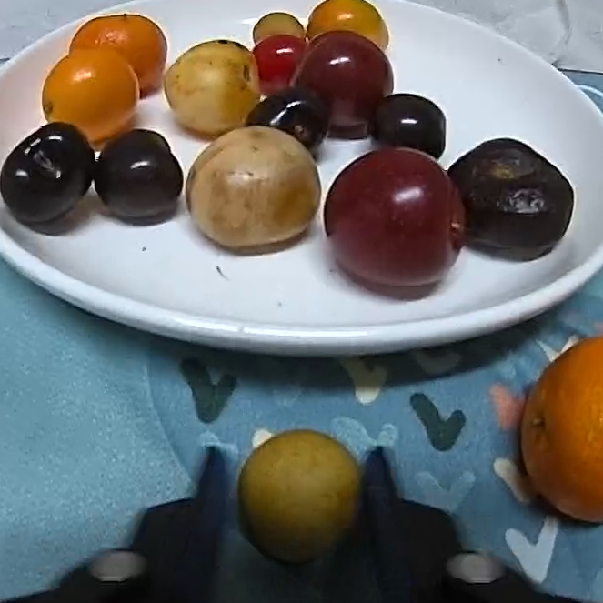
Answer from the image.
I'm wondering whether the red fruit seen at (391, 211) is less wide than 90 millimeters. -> Yes.
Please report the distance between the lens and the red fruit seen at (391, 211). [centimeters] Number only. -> 13.9
